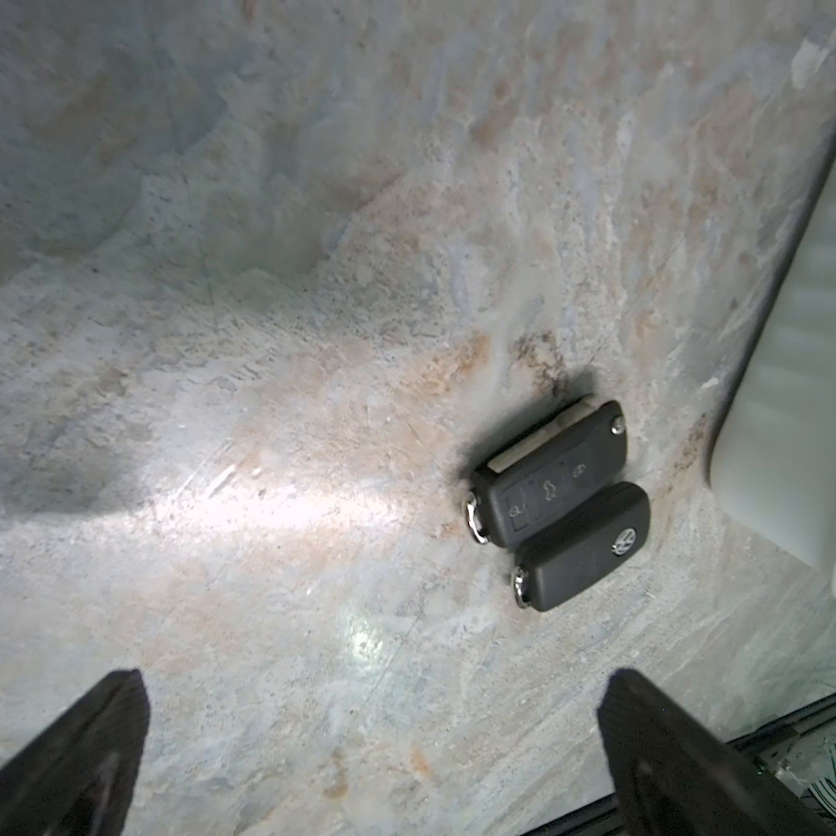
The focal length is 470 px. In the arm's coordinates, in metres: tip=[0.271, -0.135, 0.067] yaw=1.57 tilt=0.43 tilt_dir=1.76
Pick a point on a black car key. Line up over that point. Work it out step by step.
Black car key: pixel (579, 550)
Going straight down, the gripper lands at: (291, 529)
Error right in the image ~ 0.110 m
Error up in the image ~ -0.031 m
Image right, in the arm's axes = (cos(yaw), sin(yaw)) = (cos(1.57), sin(1.57)) = (0.001, 1.000)
Image up, in the arm's axes = (-sin(yaw), cos(yaw)) = (-1.000, 0.001)
Move = error right * image right + error up * image up = 0.110 * (0.001, 1.000) + (-0.031) * (-1.000, 0.001) = (0.031, 0.110) m
Goal = tip + move = (0.271, -0.135) + (0.031, 0.110) = (0.302, -0.025) m
Distance to move = sqrt(0.031**2 + 0.110**2) = 0.114 m
Already lined up (within 0.02 m)? 0.114 >= 0.02, so no
